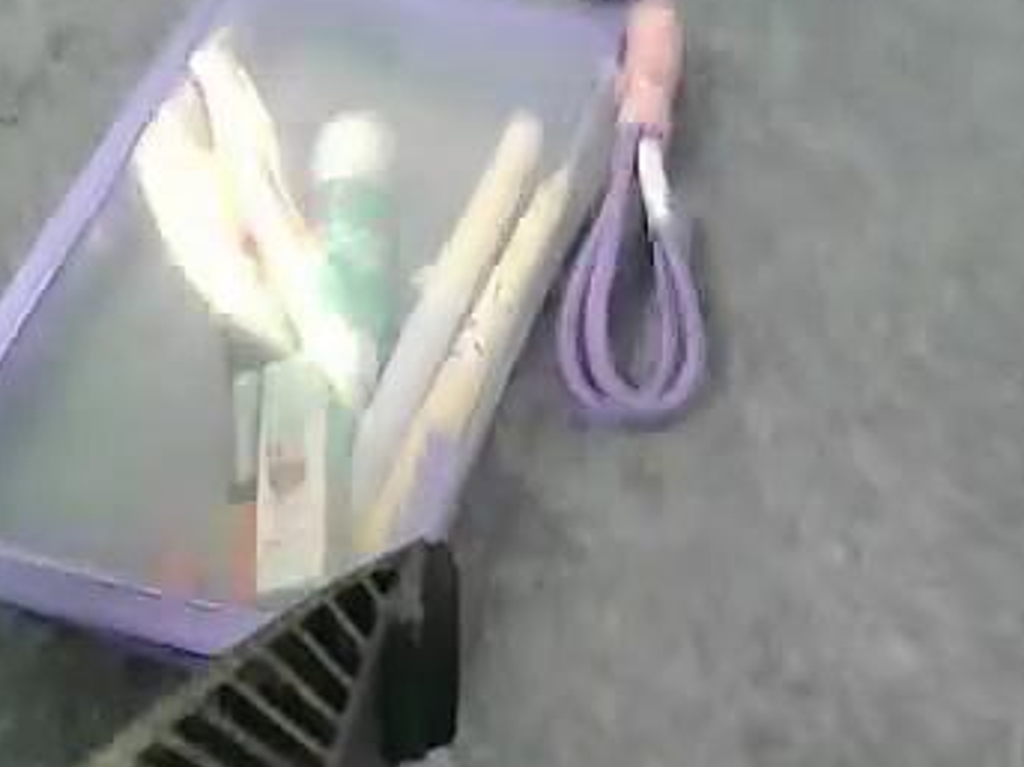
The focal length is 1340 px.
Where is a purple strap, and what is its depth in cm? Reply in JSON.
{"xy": [619, 401], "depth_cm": 33.8}
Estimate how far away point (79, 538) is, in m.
0.303
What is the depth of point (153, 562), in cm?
30.2
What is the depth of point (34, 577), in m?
0.295
